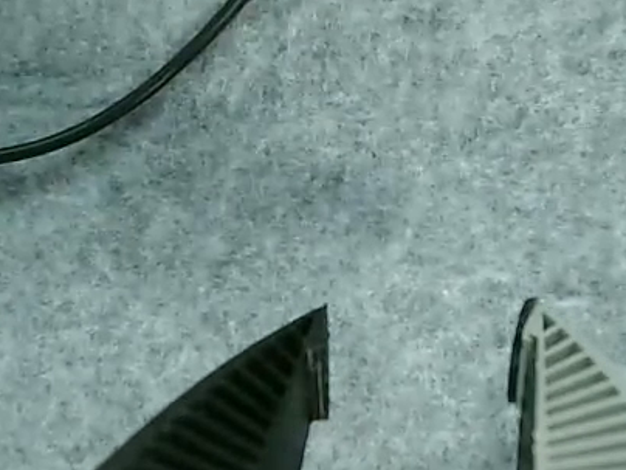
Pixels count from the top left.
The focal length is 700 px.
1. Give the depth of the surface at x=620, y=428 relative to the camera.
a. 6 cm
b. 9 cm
b
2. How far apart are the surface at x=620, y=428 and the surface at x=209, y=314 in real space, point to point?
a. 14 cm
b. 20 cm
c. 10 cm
c
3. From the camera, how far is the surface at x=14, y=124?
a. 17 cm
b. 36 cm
a
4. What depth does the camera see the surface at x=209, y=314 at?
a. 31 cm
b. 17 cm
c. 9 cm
b
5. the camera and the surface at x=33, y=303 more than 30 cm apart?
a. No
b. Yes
a
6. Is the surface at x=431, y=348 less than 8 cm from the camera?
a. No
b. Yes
a
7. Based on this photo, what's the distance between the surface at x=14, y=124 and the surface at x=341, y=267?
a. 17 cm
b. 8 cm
b
